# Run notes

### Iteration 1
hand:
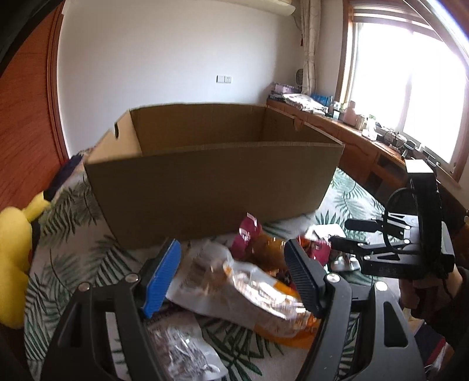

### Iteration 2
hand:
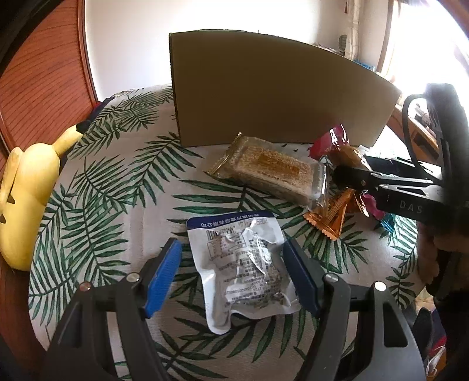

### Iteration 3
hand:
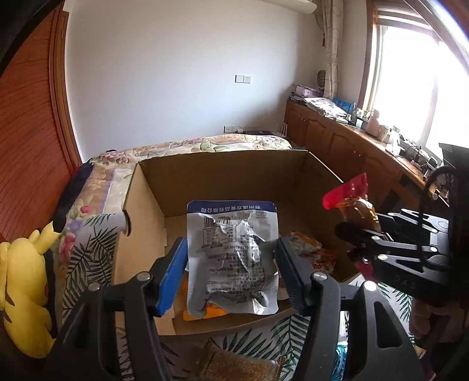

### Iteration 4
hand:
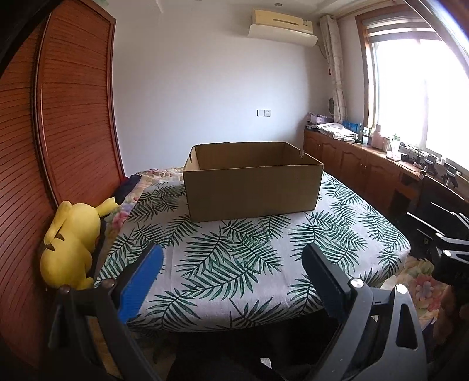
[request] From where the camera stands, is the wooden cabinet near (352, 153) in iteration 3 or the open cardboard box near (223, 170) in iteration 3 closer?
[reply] When the wooden cabinet near (352, 153) in iteration 3 and the open cardboard box near (223, 170) in iteration 3 are compared by distance to the camera, the closer is the open cardboard box.
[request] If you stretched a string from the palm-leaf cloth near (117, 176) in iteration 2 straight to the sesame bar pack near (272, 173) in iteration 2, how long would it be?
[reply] Taking depth into account, the palm-leaf cloth near (117, 176) in iteration 2 and the sesame bar pack near (272, 173) in iteration 2 are 15 cm apart.
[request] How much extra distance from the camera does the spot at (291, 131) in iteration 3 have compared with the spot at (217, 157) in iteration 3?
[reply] Measured from the camera, the spot at (291, 131) in iteration 3 sits behind the spot at (217, 157) in iteration 3 by 170 cm.
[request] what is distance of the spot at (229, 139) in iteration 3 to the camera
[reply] The spot at (229, 139) in iteration 3 has a depth from the camera of 122 cm.
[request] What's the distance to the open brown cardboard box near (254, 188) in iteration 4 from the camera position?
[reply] From where the picture was taken, the open brown cardboard box near (254, 188) in iteration 4 is about 37 cm away.
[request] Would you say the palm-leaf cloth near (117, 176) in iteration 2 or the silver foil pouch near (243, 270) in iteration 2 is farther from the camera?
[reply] Between the palm-leaf cloth near (117, 176) in iteration 2 and the silver foil pouch near (243, 270) in iteration 2, the object deeper in the scene is the palm-leaf cloth.
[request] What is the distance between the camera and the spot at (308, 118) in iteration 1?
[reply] Seen from the camera, the spot at (308, 118) in iteration 1 lies at a depth of 150 cm.
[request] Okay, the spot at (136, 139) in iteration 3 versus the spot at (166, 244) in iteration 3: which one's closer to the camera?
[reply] Between the spot at (136, 139) in iteration 3 and the spot at (166, 244) in iteration 3, the lens is nearest to the spot at (166, 244) in iteration 3.
